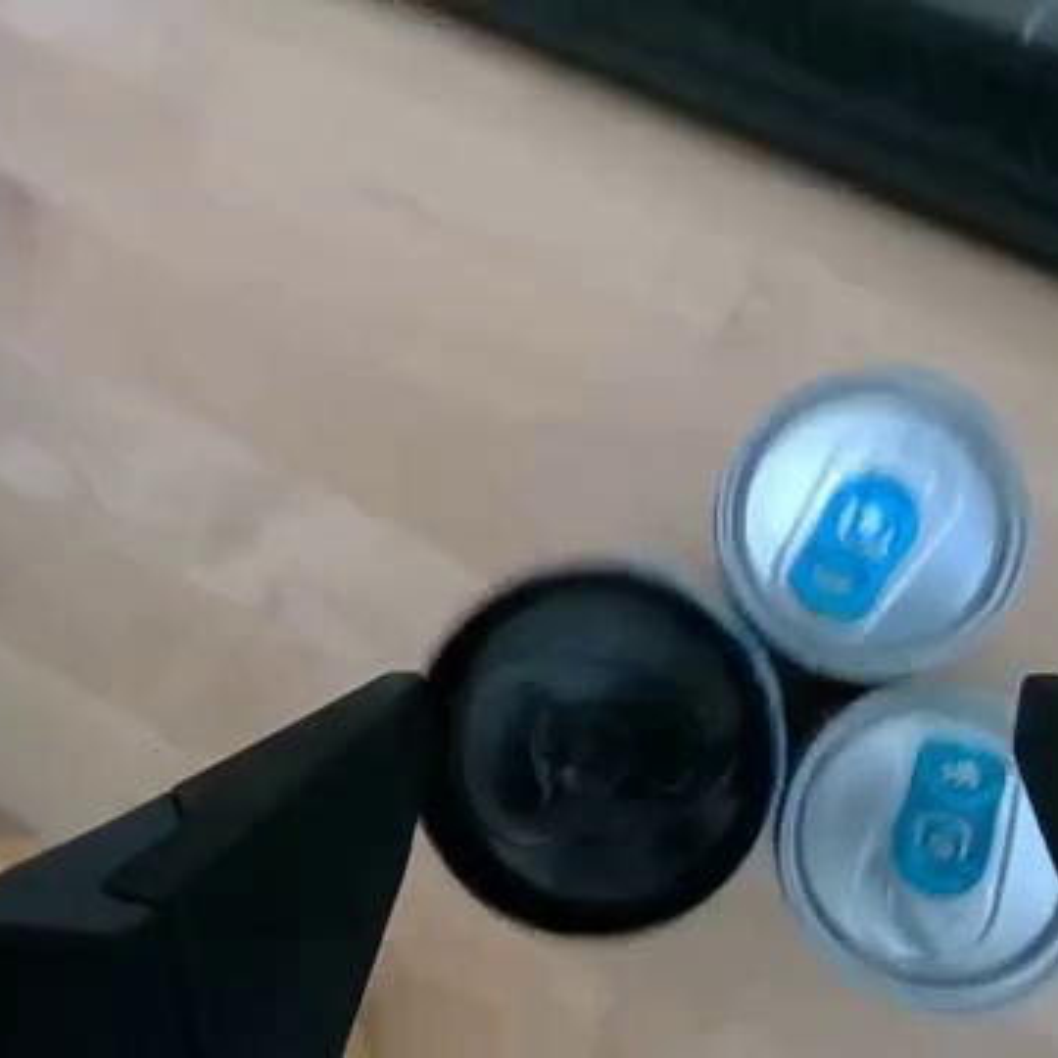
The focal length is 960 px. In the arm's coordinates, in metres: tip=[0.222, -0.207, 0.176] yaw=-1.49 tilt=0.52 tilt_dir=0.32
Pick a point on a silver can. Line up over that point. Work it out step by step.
Silver can: pixel (874, 518)
Spot straight below the gripper: (730, 690)
Gap right in the picture ≈ 0.023 m
Gap up in the picture ≈ 0.027 m
Picture right, in the arm's axes = (cos(yaw), sin(yaw)) = (cos(-1.49), sin(-1.49)) = (0.081, -0.997)
Picture up, in the arm's axes = (-sin(yaw), cos(yaw)) = (0.997, 0.081)
Move = gap right · picture right + gap up · picture up = 0.023 · (0.081, -0.997) + 0.027 · (0.997, 0.081) = (0.029, -0.021) m
New position = tip + move = (0.222, -0.207) + (0.029, -0.021) = (0.251, -0.228) m
Length of the move = √(0.029² + (-0.021)²) = 0.036 m
Already lined up (within 0.02 m)? 0.036 ≥ 0.02, so no
